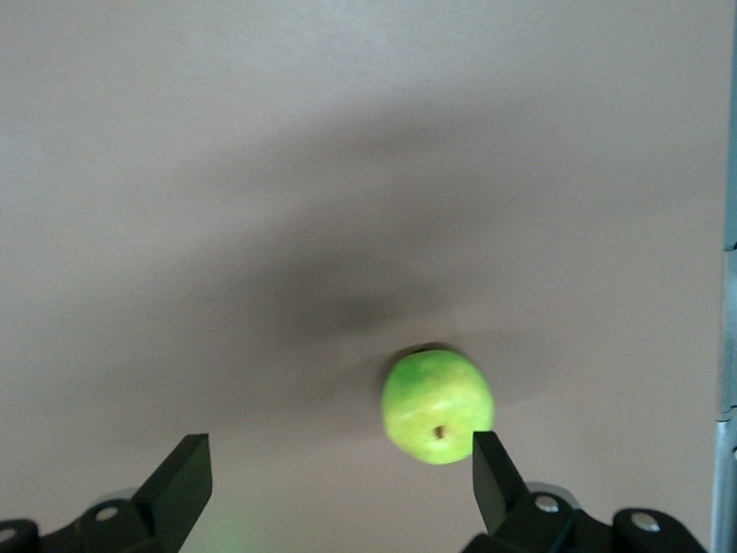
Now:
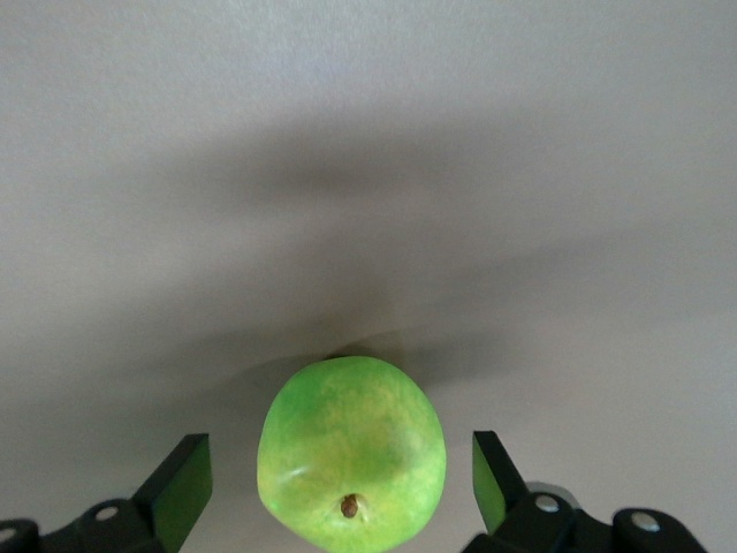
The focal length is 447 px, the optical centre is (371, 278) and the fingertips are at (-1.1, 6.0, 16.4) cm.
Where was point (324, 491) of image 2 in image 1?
[427, 422]
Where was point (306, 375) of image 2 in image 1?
[408, 362]
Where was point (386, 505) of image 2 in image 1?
[461, 430]
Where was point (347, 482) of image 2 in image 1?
[440, 417]
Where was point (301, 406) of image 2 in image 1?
[409, 377]
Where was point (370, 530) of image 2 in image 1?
[451, 446]
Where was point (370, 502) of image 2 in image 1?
[452, 429]
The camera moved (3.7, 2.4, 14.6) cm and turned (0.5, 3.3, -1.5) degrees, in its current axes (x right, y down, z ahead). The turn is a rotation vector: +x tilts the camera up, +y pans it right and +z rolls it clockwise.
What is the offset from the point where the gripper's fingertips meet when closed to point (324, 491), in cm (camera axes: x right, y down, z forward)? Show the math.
Match in image 1: (427, 422)
Lens distortion: small
Without the rotation = (427, 422) rotated by (-0.5, -3.3, 1.5) degrees = (397, 427)
Parallax in x = 397 - 324 = 73 px
Pixels from centre = 397 - 371 = 26 px
Depth = (focal length * move right - pixels from centre * move ahead) / parallax = (447 * 3.7 - 26 * 14.6) / 73 = (1653.9 - 379.6) / 73 = 1274.3 / 73 = 17.5 cm
Right of the camera = (x - centre x) * depth / focal length = (324 - 371) * 17.5 / 447 = -1.8 cm
Down from the camera = (y - centre y) * depth / focal length = (491 - 278) * 17.5 / 447 = 8.3 cm
From the fingertips = (right, down, depth) - fingertips = (-1.8, 8.3, 17.5) - (-1.1, 6.0, 16.4) = (-0.7, 2.3, 1.1) cm
Between the fingers? no
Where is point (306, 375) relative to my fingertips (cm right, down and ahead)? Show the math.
Match in image 1: (408, 362)
Lens distortion: small
Without the rotation = (408, 362) rotated by (-0.5, -3.3, 1.5) degrees = (380, 366)
Parallax in x = 380 - 306 = 74 px
Pixels from centre = 380 - 371 = 9 px
Depth = (focal length * move right - pixels from centre * move ahead) / parallax = (447 * 3.7 - 9 * 14.6) / 74 = (1653.9 - 131.4) / 74 = 1522.5 / 74 = 20.6 cm
Right of the camera = (x - centre x) * depth / focal length = (306 - 371) * 20.6 / 447 = -3.0 cm
Down from the camera = (y - centre y) * depth / focal length = (375 - 278) * 20.6 / 447 = 4.5 cm
From the fingertips = (right, down, depth) - fingertips = (-3.0, 4.5, 20.6) - (-1.1, 6.0, 16.4) = (-1.9, -1.5, 4.2) cm
Between the fingers? no
